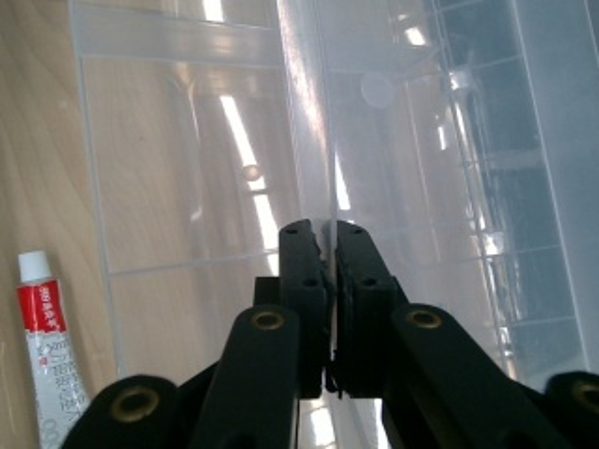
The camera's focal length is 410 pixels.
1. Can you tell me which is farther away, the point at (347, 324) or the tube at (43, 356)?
the tube at (43, 356)
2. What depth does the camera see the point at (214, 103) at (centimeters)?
30.2 centimeters
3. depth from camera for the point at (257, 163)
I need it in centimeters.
31.1 centimeters
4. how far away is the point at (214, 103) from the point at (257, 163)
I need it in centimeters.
5.5 centimeters
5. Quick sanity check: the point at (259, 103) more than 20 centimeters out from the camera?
yes
